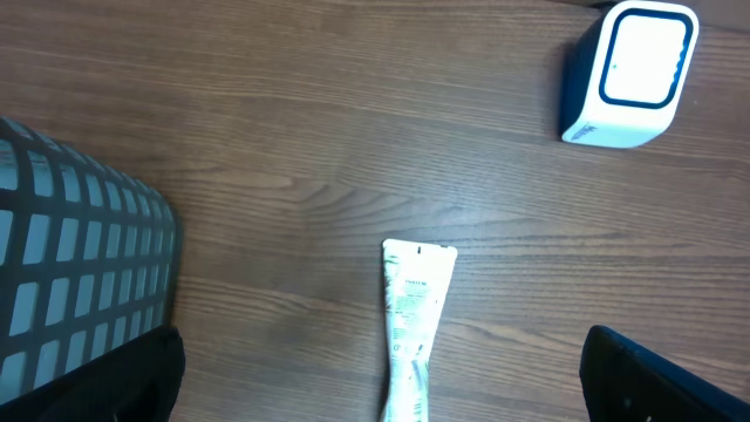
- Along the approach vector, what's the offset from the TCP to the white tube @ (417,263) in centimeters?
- 25.9 centimeters
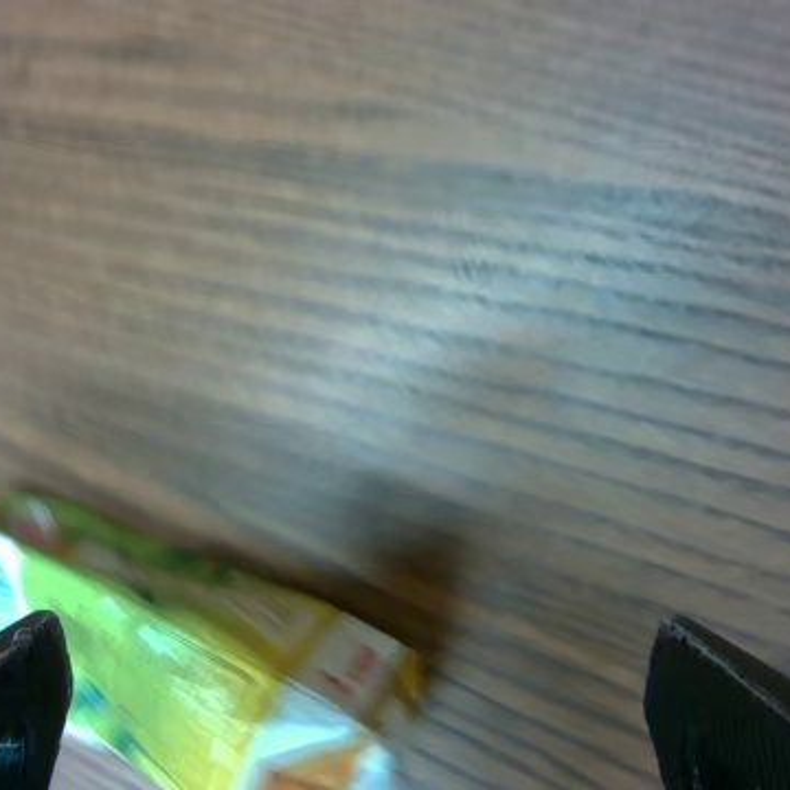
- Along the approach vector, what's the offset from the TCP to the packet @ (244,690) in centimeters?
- 4.0 centimeters
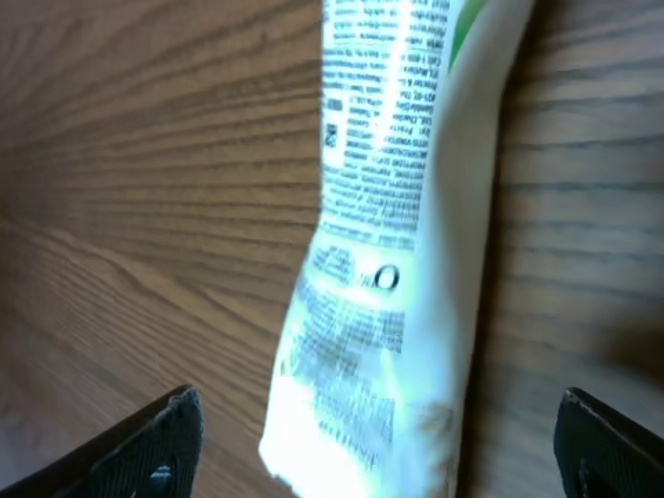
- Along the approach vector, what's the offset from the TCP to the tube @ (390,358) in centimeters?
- 1.9 centimeters
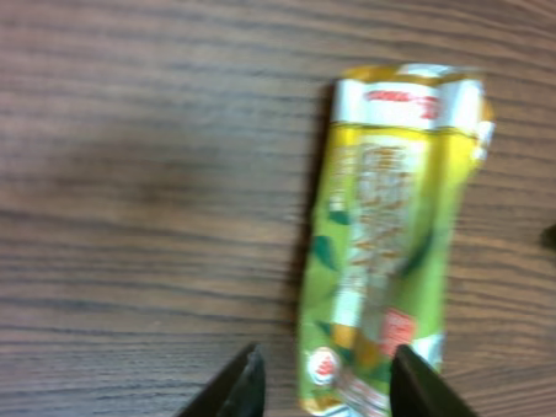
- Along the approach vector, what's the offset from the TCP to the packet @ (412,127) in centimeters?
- 7.5 centimeters
